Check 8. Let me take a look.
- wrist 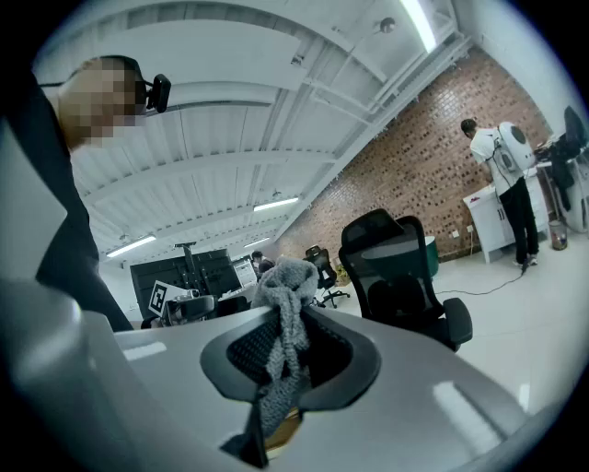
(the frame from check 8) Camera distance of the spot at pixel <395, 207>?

2.32m

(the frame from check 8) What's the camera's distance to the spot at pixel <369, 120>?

2.02m

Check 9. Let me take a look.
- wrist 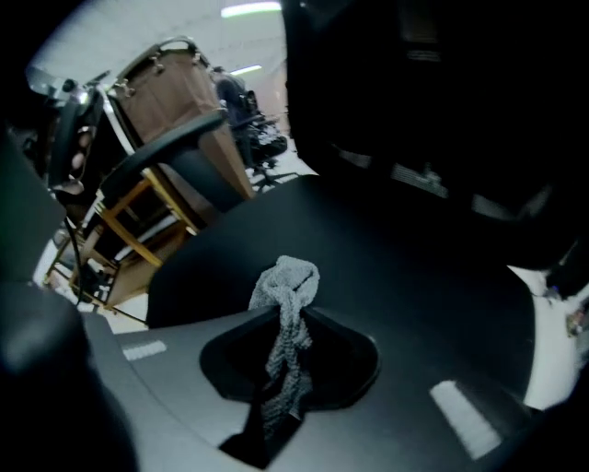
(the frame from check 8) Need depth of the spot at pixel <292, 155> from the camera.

2.49m

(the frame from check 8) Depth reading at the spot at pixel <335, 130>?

2.38m

